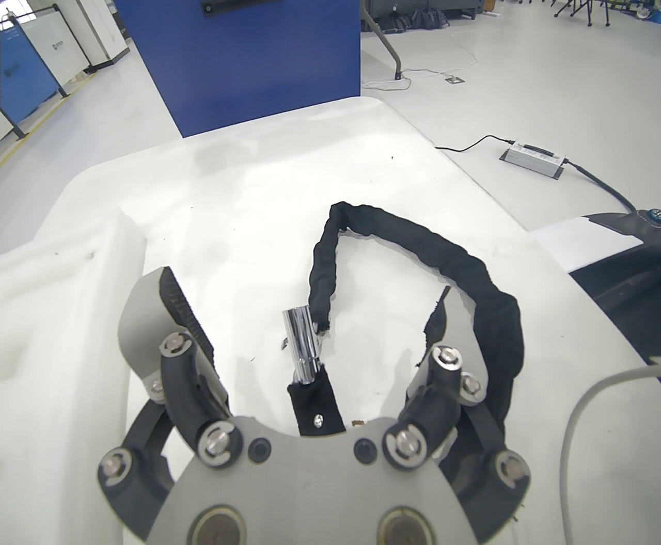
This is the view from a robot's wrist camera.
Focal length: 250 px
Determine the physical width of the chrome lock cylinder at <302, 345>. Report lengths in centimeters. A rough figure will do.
2 centimeters

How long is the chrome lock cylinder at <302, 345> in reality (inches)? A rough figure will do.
2 inches

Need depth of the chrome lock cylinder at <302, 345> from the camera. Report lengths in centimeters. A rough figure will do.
16 centimeters

